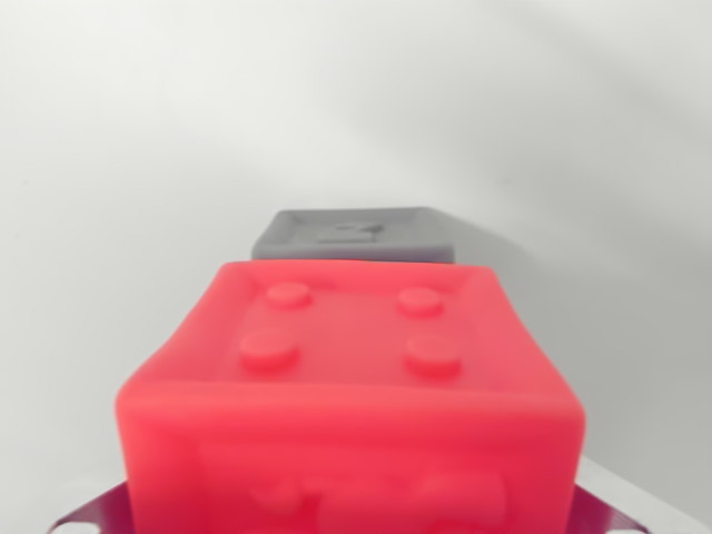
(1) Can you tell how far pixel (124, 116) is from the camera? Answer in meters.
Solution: It's about 0.190m away.
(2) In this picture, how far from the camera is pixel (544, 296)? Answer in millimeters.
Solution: It's roughly 209mm from the lens.
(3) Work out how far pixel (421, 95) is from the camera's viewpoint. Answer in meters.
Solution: Close to 0.188m.
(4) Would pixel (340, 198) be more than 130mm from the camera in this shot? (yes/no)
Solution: Yes
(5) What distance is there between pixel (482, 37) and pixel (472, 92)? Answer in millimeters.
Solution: About 17mm, straight-line.
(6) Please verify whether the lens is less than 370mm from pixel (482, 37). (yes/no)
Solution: Yes
